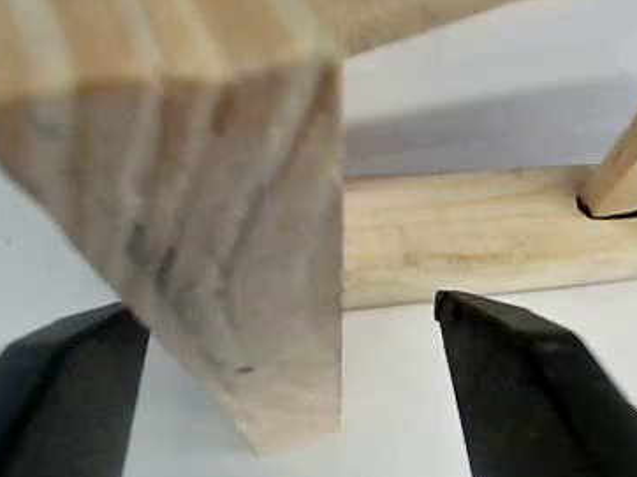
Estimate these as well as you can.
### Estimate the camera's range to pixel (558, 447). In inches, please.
2.4 inches

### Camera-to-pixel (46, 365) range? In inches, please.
2.6 inches

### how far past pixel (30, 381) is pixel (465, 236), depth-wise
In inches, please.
3.9 inches

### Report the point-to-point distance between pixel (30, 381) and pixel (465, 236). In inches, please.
5.1 inches

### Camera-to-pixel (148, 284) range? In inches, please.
2.6 inches

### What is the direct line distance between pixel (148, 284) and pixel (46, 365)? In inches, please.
0.6 inches

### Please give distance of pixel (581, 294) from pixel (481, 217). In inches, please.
1.8 inches

